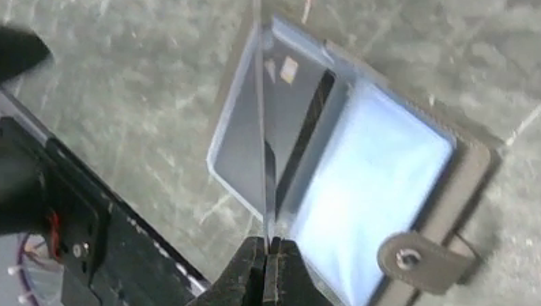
How big is the depth gap between point (345,172) and point (532,226)? I need it in inches. Number only. 2.1
Range to point (225,127)? I need it in inches. Number only. 13.8
depth from camera for point (457,21)
I need it in inches. Number only. 9.5
Give me the range from the camera to point (514,95). I need it in inches. Number only. 8.9
What is the distance between the camera and point (286,105)? I need it in inches. Number only. 11.6
What's the distance from my viewpoint to point (164,104)? I need it in inches. Number only. 15.5
How far is point (514,95) from point (532,226)? I need it in inches. Number only. 2.0
